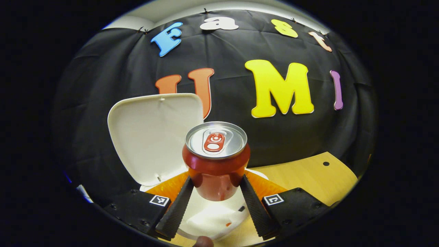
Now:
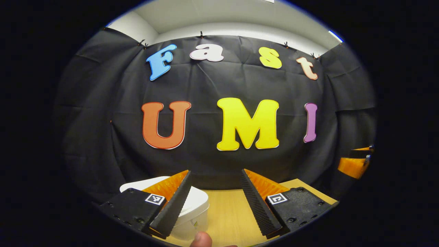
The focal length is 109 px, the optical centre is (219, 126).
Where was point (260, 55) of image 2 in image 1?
[274, 25]
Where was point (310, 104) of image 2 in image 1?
[334, 72]
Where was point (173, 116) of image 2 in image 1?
[195, 86]
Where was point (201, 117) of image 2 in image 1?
[228, 82]
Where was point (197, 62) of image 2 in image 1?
[211, 32]
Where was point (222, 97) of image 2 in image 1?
[249, 60]
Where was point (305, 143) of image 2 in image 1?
[335, 111]
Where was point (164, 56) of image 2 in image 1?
[170, 32]
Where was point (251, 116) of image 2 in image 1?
[283, 78]
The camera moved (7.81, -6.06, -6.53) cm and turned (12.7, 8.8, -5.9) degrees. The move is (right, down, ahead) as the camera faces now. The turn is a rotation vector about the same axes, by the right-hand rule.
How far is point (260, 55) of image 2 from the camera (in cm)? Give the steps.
In image 1: (274, 25)
Lens distortion: too large to triangulate
Estimated depth ≈ 59.4 cm
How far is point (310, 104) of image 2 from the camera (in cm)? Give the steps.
In image 1: (334, 72)
Lens distortion: too large to triangulate
Estimated depth ≈ 53.4 cm
